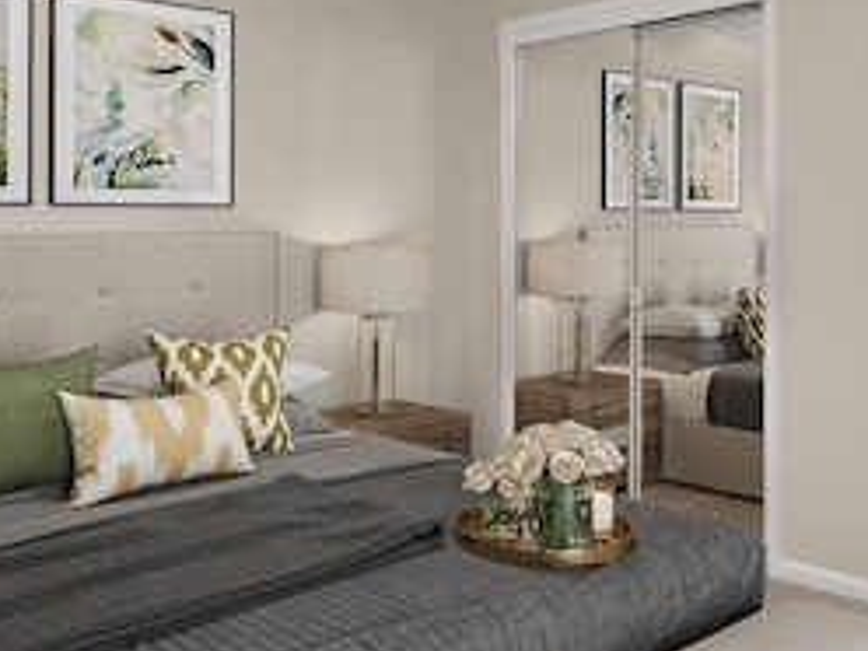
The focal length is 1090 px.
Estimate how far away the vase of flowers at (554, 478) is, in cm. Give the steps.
Edges: (464, 470), (622, 470)
Real size ≈ 36.2 cm
Apparent size = 622 - 464 = 158 px
Depth = focal length × real size / apparent size = 1090 × 36.2 / 158 = 249.7 cm
